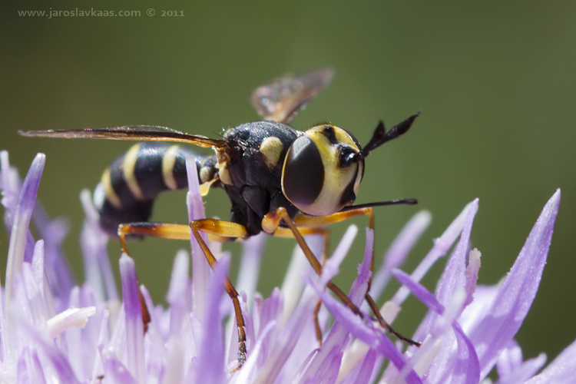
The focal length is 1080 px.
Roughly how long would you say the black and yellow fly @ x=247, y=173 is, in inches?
0.5 in

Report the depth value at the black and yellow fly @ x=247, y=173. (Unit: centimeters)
3.5 cm

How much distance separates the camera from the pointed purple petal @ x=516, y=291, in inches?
1.1 in

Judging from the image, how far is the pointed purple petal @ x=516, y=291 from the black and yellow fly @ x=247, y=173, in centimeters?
1.0 cm

